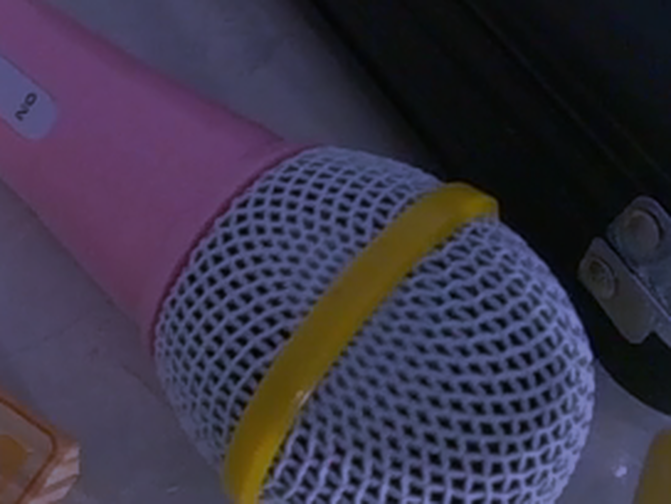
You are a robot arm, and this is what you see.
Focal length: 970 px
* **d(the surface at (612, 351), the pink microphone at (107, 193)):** 7.4 centimeters
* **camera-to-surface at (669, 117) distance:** 12.5 centimeters
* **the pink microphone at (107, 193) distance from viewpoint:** 13.4 centimeters
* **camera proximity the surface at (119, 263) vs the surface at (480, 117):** the surface at (119, 263)
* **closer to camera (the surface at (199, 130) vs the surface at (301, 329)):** the surface at (301, 329)
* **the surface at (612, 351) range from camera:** 14.8 centimeters
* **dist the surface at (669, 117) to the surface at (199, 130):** 5.9 centimeters
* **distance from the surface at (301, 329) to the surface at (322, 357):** 0.4 centimeters
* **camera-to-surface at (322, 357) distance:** 11.0 centimeters
